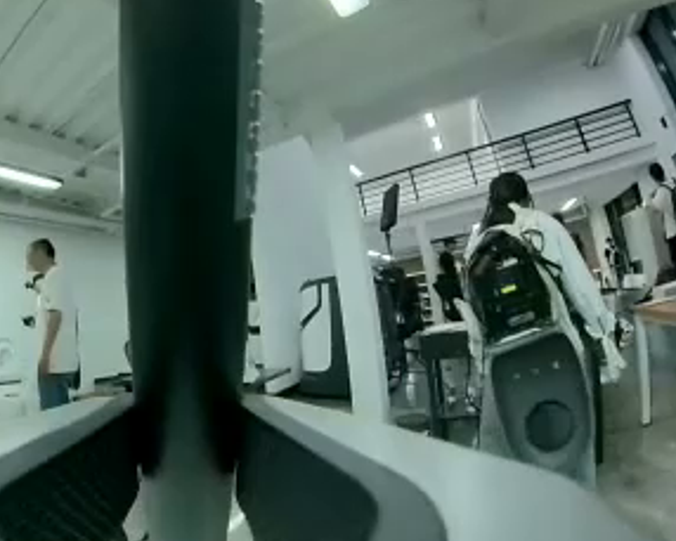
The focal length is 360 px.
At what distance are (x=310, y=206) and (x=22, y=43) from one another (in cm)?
284.5

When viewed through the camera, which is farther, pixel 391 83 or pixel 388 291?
pixel 388 291

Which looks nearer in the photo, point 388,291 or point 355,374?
point 355,374

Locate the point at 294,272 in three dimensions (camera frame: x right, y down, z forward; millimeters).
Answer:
(-393, 24, 3329)

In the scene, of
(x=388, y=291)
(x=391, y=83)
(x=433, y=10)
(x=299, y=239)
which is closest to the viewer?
(x=433, y=10)

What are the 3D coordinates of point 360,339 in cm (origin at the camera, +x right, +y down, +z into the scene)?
(16.3, 47.3, 259.1)

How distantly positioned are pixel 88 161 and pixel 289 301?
2.23 metres

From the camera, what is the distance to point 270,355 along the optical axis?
120.79 inches

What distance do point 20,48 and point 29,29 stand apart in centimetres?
19.6

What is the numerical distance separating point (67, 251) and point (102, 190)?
92.9 cm

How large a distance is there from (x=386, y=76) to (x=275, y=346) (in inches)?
93.37

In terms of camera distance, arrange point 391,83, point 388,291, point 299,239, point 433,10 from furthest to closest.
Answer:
point 388,291
point 299,239
point 391,83
point 433,10

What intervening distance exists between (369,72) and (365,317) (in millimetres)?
1856

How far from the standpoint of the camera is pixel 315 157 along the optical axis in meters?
2.79

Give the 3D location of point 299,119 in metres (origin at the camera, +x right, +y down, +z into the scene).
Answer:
(-0.271, -1.259, 2.855)

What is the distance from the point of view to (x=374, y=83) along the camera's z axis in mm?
2646

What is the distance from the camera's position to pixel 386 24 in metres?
2.21

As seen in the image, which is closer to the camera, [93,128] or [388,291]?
[93,128]

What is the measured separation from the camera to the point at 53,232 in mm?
3287

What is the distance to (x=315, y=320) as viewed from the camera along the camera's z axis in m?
3.18

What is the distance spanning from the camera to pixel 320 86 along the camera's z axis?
9.094 ft

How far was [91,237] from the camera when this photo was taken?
12.385 feet

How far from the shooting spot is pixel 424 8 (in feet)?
6.97
